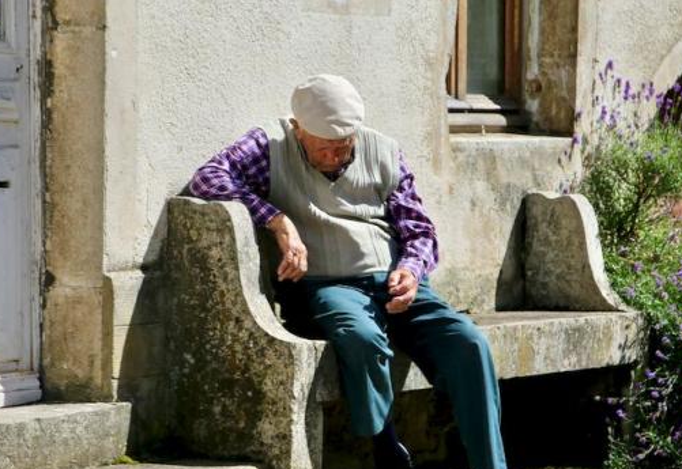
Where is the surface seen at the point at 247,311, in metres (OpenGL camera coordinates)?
(-0.32, -0.26, -11.23)

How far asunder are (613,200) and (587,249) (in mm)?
1082

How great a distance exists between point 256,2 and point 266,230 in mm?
1004

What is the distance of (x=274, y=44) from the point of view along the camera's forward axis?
1262cm

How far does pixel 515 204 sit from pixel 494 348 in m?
2.07

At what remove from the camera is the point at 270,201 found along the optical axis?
39.3 ft

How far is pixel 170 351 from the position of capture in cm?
1172

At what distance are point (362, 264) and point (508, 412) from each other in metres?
3.00

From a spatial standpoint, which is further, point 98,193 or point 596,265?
point 596,265

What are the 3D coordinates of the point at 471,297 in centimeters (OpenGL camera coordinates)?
(56, -27, -1435)

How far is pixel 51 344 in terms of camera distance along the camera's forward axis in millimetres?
11490

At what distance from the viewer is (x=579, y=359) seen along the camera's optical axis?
13.5 metres

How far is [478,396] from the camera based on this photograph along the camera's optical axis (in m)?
11.5

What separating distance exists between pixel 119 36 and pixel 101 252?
2.42ft

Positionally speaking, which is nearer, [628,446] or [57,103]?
[57,103]

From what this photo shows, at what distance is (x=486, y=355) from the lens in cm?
1159

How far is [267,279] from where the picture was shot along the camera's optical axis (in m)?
12.1

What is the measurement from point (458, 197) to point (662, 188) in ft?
4.99

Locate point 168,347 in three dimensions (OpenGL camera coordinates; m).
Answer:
(-0.61, -0.40, -11.73)

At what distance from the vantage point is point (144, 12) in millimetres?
11547

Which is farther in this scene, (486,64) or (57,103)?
(486,64)
